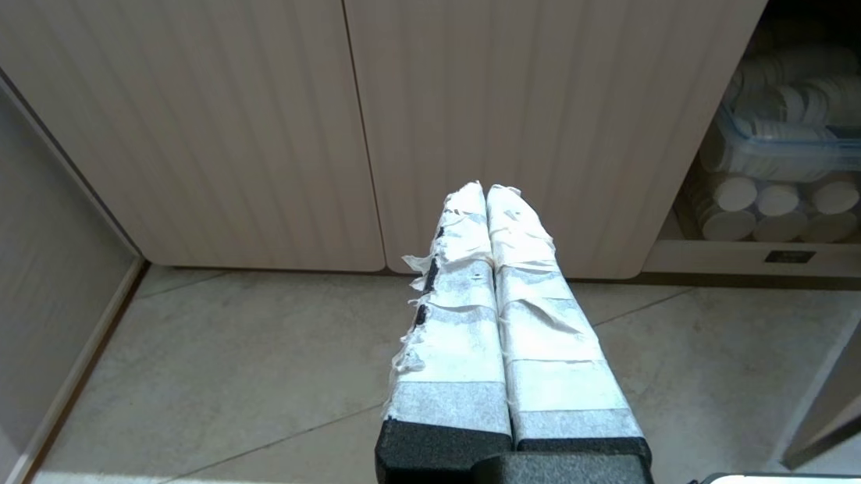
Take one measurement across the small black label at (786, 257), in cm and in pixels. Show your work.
Real size ~ 7.0 cm
Edge pixels: (766, 257), (812, 257)
Size in pixels = 812 - 766 = 46 px
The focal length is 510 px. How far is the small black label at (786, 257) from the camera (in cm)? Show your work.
Depth = focal length * real size / size in pixels = 510 * 7.0 / 46 = 77.6 cm
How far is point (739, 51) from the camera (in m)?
0.527
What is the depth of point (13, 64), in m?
0.585
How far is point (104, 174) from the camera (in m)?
0.720
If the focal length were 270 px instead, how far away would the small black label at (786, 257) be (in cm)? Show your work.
Depth = focal length * real size / size in pixels = 270 * 7.0 / 46 = 41.1 cm
